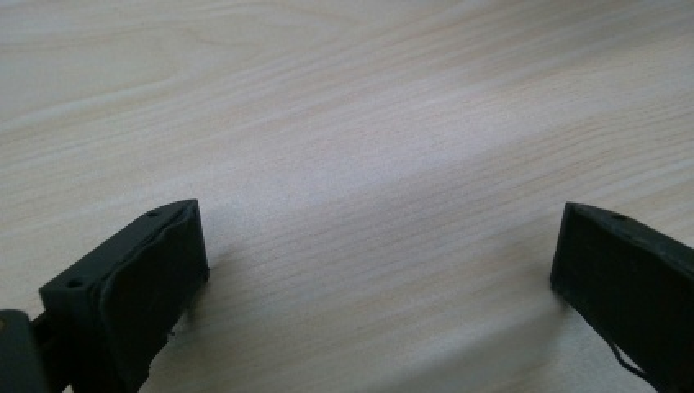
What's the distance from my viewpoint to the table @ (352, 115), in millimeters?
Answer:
122 mm
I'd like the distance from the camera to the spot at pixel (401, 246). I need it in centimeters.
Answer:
10.2 cm
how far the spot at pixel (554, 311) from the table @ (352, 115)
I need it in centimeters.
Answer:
8.4 cm
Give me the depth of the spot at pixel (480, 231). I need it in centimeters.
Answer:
10.4 cm
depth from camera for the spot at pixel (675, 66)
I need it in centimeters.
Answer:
13.1 cm
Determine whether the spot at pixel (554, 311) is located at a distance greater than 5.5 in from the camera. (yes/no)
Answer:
no
